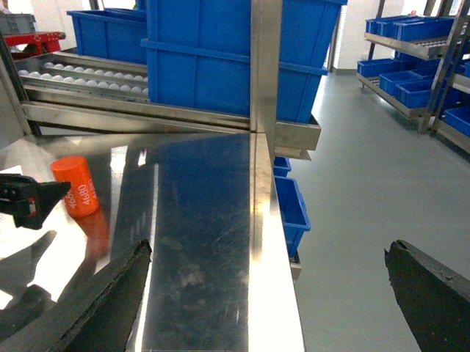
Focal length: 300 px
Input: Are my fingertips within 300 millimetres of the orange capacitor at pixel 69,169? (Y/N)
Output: N
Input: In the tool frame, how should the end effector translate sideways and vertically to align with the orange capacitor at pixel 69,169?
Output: 254 millimetres left and 118 millimetres down
